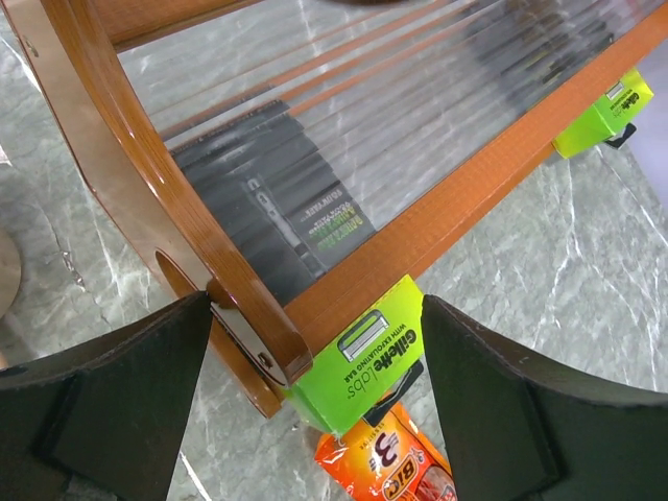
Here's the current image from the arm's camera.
What is the depth gap between the gripper fingertips and the lime-green pack at (x=613, y=112), along the approach direction only in millimeters?
Answer:
267 mm
Side offset from my fingertips to the packet at (x=388, y=461) in millimeters?
Answer:
right 45 mm
Determine whether the lime-green pack at (x=613, y=112) is positioned to the right of the gripper in the frame. (Y/N)
Answer:
Y
